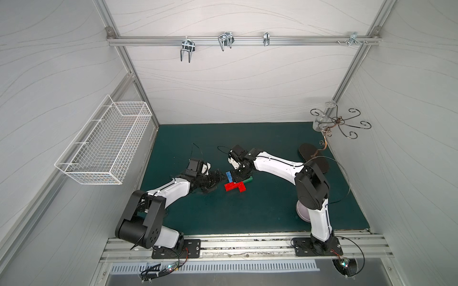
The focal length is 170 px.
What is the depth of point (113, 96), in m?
0.799
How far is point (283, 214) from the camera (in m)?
0.857
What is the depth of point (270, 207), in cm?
86.9
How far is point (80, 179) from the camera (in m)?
0.584
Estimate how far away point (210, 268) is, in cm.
71.3
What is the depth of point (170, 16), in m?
0.771
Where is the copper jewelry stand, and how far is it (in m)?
(316, 158), 1.040 m
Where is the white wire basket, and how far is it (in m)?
(104, 149), 0.703 m
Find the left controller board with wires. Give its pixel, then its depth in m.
(147, 272), 0.695 m
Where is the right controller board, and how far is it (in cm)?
(348, 267), 73.6 cm
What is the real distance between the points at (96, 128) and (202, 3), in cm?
66.9
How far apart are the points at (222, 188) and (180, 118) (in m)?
0.601
